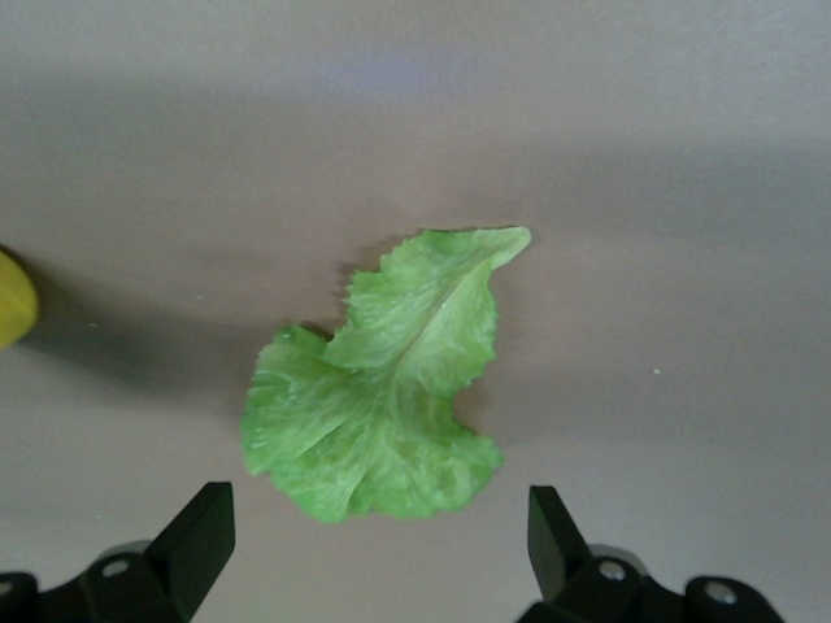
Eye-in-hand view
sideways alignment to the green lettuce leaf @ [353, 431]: Left 18mm
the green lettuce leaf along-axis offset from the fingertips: 61mm
